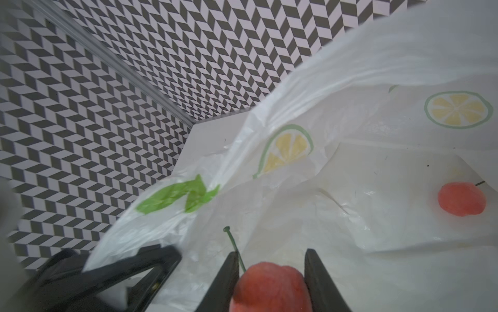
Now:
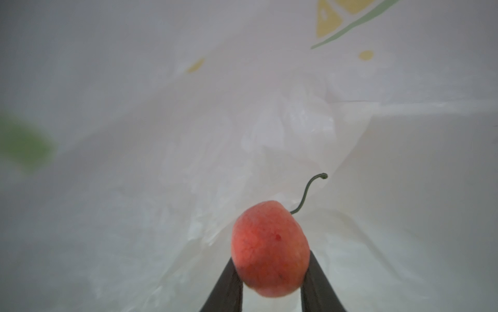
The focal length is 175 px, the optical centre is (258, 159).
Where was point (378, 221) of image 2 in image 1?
[410, 202]
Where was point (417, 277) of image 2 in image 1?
[445, 240]
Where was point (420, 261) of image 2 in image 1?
[445, 228]
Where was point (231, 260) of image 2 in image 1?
on the gripper
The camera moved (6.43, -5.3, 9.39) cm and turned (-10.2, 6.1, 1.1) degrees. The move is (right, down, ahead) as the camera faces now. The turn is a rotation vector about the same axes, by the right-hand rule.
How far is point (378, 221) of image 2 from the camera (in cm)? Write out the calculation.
Same point in image 1: (410, 202)
Lens distortion: small
Without the rotation = (410, 202) rotated by (10.2, -6.1, -1.1) degrees = (377, 165)
Shift in y = 165 - 221 = -56 px
Pixels from centre = 165 - 159 = 6 px
Depth = (focal length * move down - pixels from centre * move ahead) / shift = (175 * (-5.3) - 6 * 9.39) / (-56) = (-927.5 - 56.34) / (-56) = -983.84 / (-56) = 17.6 cm
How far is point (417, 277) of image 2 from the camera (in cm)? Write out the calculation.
Same point in image 1: (445, 240)
Lens distortion: small, but non-square pixels can throw off triangulation
Depth by eye ≈ 15.9 cm
